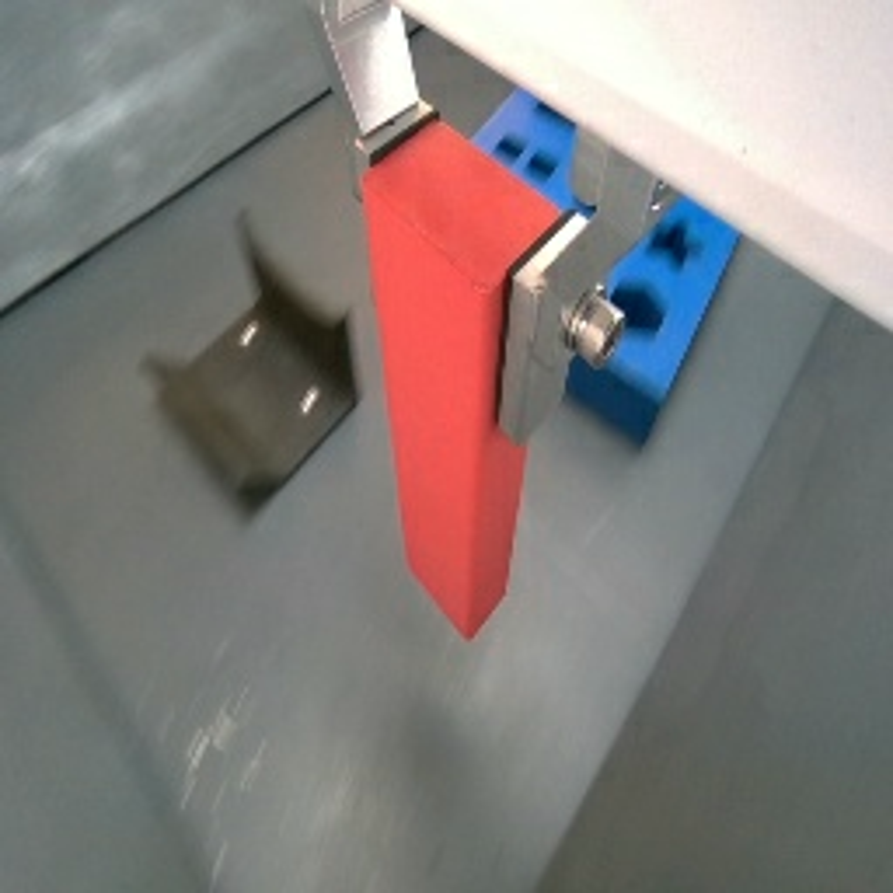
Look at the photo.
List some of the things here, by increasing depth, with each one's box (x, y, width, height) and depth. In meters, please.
- blue block with holes: [474, 91, 266, 352], 0.411 m
- black metal bracket: [150, 223, 209, 276], 0.427 m

